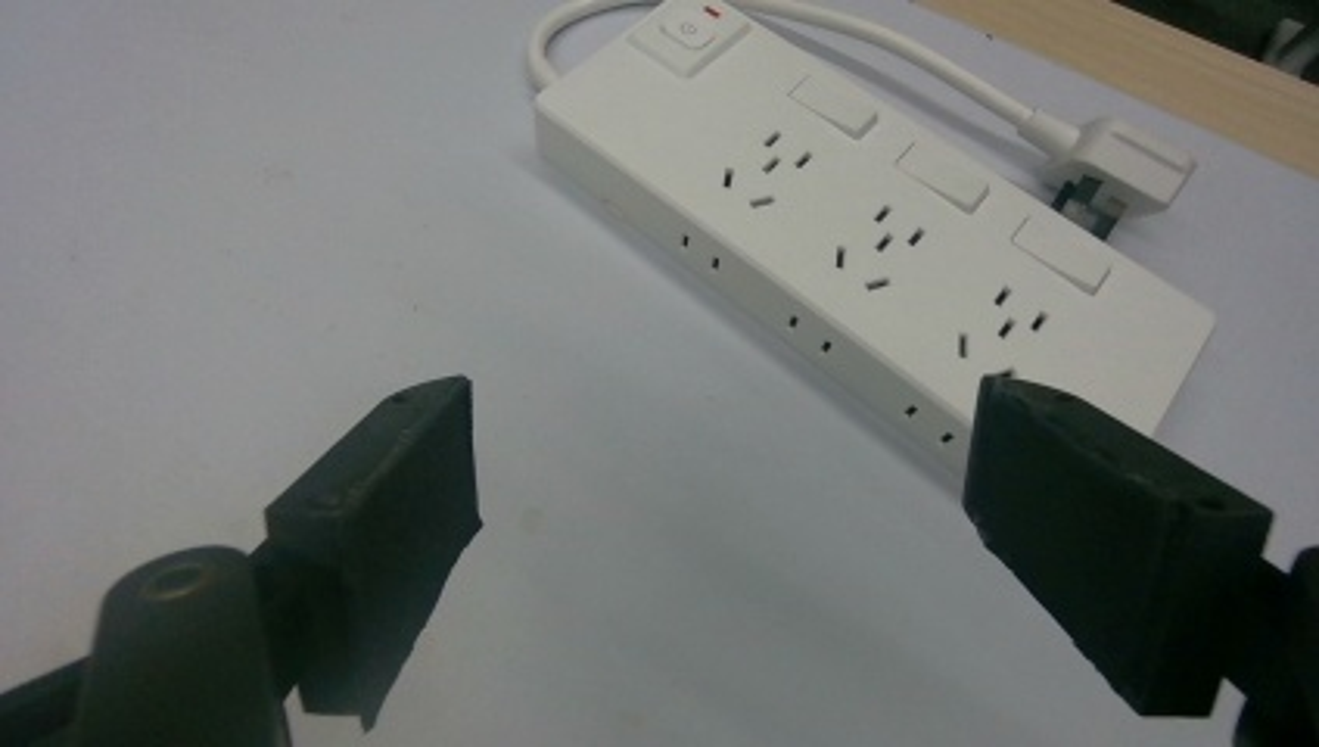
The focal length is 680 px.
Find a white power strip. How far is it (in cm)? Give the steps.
Pixel: (909, 269)
Endpoints: (579, 67), (1147, 432)
Size in the image = sqrt((1147 - 579)**2 + (432 - 67)**2) = 675 px
True size ~ 20.8 cm
Distance from the camera = focal length * true size / size in the image = 680 * 20.8 / 675 = 21.0 cm
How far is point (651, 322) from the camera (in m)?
0.218
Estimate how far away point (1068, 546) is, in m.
0.076
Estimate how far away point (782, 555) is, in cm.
18.9
